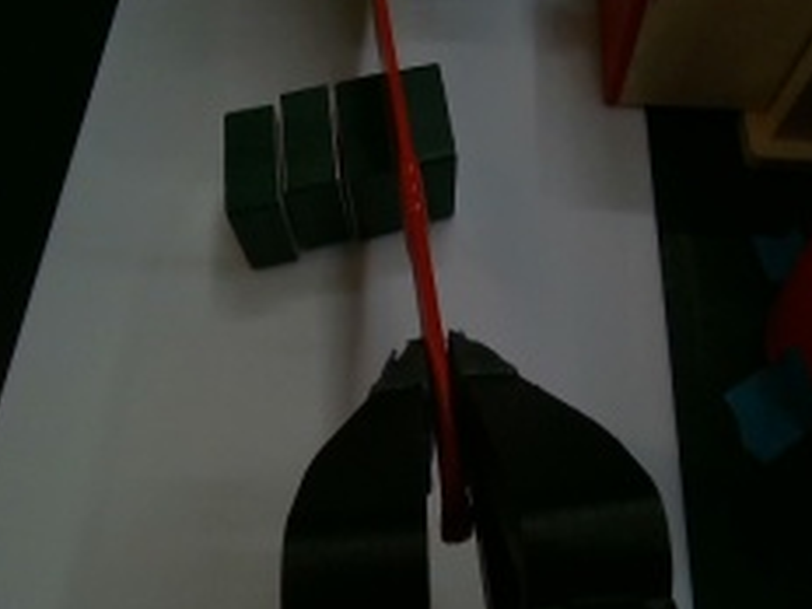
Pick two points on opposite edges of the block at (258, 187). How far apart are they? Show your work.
Physical size ≈ 2.1 cm
Opposite edges: (226, 192), (282, 184)
Size in pixels = √((282 - 226)² + (192 - 184)²) = 57 px
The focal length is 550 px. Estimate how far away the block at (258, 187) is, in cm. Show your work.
Distance = focal length × physical size / size in pixels = 550 × 2.1 / 57 = 20.3 cm
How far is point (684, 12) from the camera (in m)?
0.226
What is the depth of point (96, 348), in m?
0.231
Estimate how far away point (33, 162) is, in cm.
26.2
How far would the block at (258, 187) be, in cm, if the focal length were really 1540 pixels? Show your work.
Distance = focal length × physical size / size in pixels = 1540 × 2.1 / 57 = 56.7 cm
